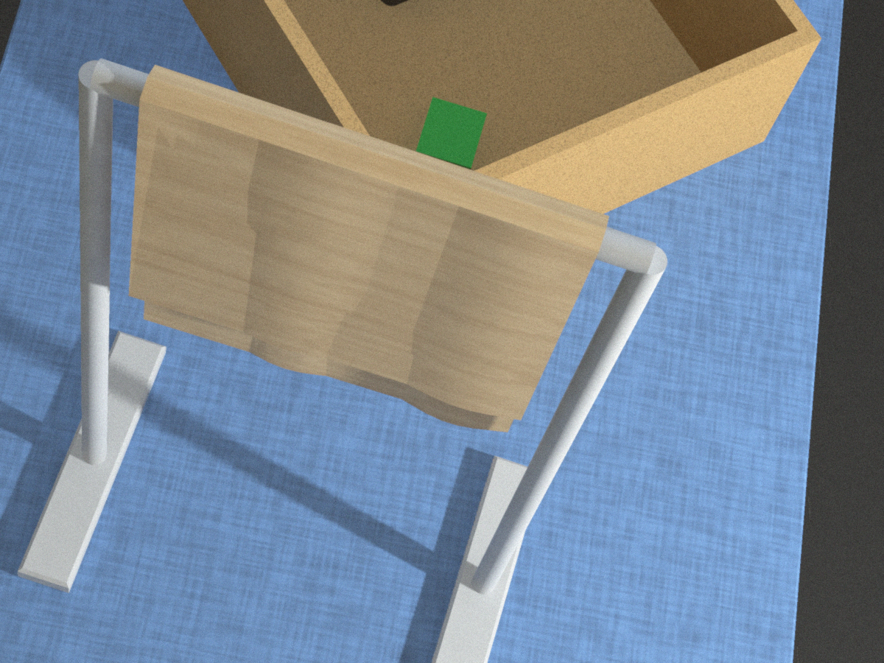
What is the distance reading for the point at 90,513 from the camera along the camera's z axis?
1.141 m

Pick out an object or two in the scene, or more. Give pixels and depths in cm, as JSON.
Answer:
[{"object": "block", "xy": [451, 132], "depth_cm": 128.0}]

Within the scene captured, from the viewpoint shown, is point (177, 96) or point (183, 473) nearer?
point (177, 96)

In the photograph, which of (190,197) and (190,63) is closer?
(190,197)

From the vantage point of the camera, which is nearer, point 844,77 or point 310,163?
point 310,163

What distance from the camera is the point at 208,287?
3.003ft

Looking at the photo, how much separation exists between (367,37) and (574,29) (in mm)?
142

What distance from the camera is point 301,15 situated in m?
1.327

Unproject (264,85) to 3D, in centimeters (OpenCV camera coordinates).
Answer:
(-11.0, -15.2, 124.7)

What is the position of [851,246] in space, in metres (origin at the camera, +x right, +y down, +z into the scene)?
(0.456, -0.095, 2.242)

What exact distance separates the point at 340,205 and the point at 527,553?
41.3 cm

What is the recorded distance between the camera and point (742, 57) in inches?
48.07

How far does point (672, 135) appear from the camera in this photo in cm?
124.4

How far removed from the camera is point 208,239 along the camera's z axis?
34.62 inches

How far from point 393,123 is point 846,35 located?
1207 millimetres

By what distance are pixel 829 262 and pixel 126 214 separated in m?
1.165

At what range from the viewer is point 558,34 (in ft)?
4.436

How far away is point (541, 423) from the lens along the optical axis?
1224 millimetres
